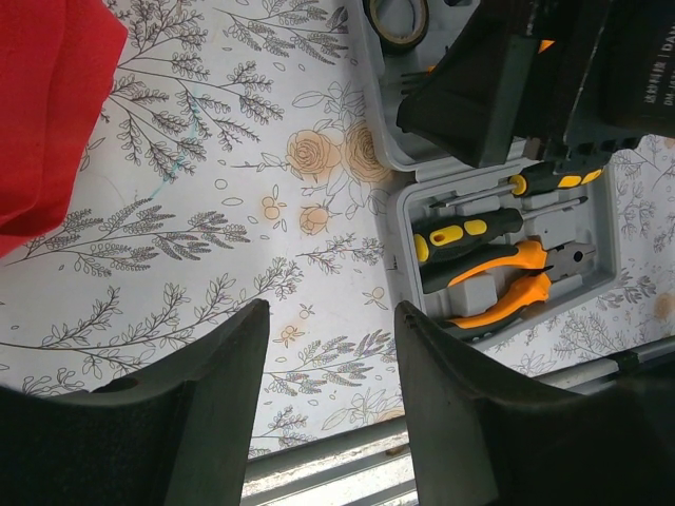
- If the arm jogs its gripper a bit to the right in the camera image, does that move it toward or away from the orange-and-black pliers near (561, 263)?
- Toward
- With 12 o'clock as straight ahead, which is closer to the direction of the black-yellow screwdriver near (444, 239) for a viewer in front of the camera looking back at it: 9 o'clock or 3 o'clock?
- 9 o'clock
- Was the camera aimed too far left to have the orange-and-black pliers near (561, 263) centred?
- Yes
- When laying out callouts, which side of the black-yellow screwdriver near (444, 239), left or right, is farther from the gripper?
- Right
